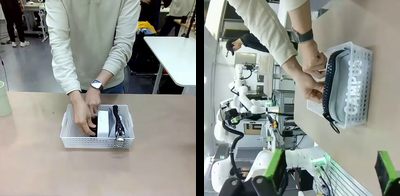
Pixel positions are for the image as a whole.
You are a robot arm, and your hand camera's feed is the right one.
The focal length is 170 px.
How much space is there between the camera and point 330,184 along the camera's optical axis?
906 millimetres

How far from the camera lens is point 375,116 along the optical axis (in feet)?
1.313

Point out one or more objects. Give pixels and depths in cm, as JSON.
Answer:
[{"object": "basket", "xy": [361, 87], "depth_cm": 41.2}]

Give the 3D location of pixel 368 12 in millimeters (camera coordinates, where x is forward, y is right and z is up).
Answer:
(422, 182, 244)

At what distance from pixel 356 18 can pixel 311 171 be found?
32.81 inches

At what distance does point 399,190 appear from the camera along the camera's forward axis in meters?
0.080

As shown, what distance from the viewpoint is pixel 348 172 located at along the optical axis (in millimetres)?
504

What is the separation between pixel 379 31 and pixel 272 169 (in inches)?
16.22

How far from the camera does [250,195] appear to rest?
92 mm

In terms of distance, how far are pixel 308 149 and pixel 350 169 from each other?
0.514 meters

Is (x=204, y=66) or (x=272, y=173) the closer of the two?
(x=272, y=173)

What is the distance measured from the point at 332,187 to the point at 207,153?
4446 millimetres

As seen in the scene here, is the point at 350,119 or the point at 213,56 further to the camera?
the point at 213,56

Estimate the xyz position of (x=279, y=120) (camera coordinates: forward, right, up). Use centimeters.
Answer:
(213.0, -28.2, -28.3)

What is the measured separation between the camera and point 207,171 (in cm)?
385.0

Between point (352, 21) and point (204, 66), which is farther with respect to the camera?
point (204, 66)

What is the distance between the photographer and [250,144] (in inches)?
197.17

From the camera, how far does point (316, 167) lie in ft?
3.055
